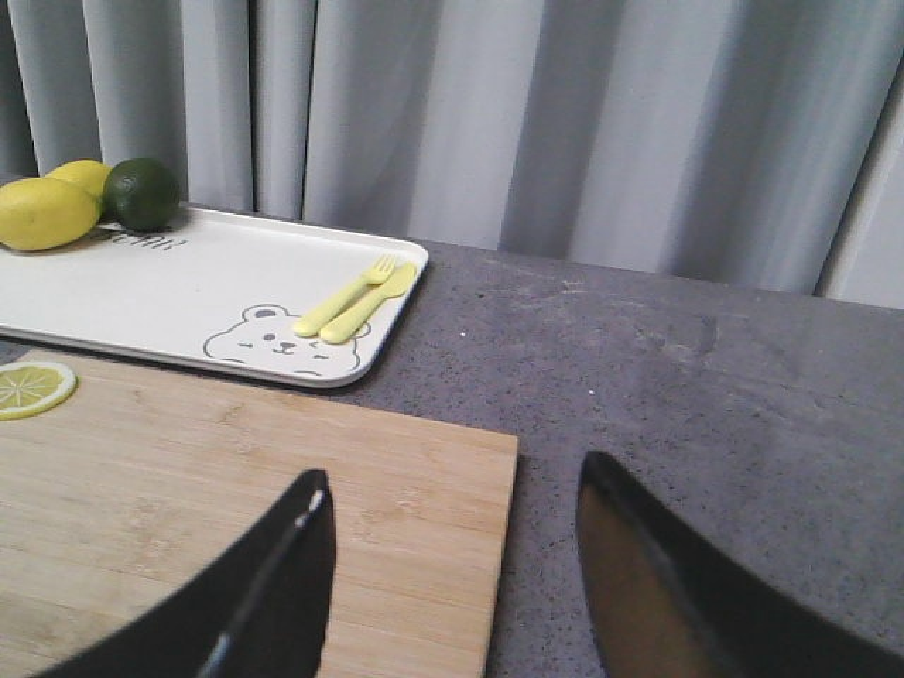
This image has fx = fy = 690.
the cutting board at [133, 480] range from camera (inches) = 14.4
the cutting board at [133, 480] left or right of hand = left
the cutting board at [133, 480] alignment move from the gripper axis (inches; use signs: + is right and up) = [-6.6, -5.3]
